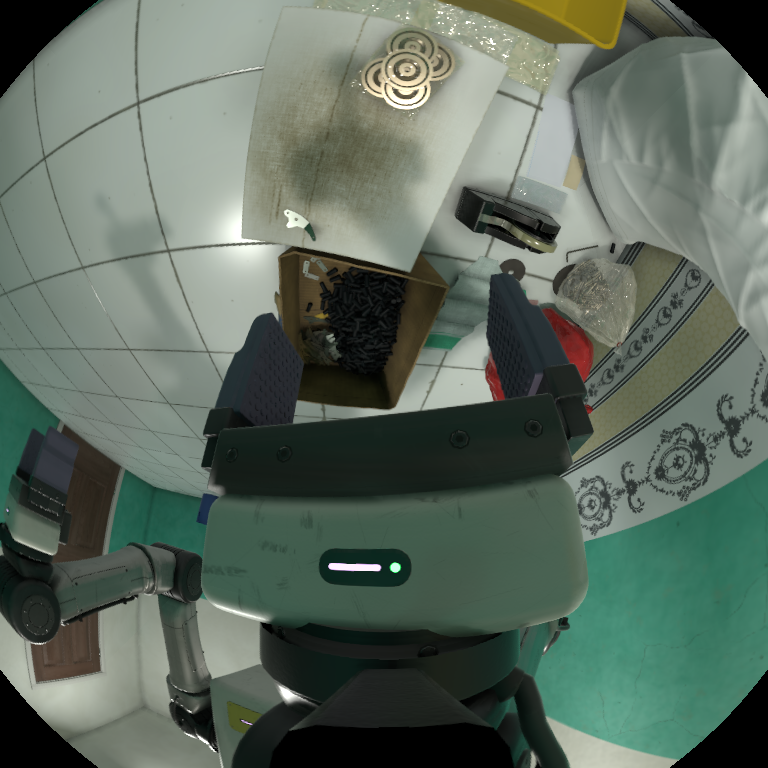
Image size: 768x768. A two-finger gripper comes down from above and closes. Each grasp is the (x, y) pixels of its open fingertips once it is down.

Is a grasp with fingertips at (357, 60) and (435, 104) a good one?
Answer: Yes

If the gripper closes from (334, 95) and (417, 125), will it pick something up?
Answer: No

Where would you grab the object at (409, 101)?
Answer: [[372, 47], [442, 91]]

